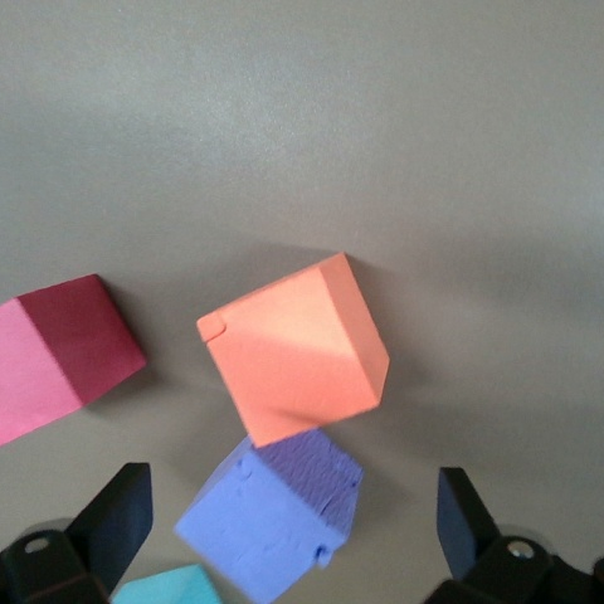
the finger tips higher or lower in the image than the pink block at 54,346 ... Lower
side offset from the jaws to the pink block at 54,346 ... Left 12 centimetres
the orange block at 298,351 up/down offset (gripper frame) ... Up 4 centimetres
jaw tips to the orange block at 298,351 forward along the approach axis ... 4 centimetres
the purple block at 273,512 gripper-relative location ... Left 1 centimetre; down 4 centimetres; forward 5 centimetres
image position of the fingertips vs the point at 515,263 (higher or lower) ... Lower
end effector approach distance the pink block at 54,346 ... 7 centimetres
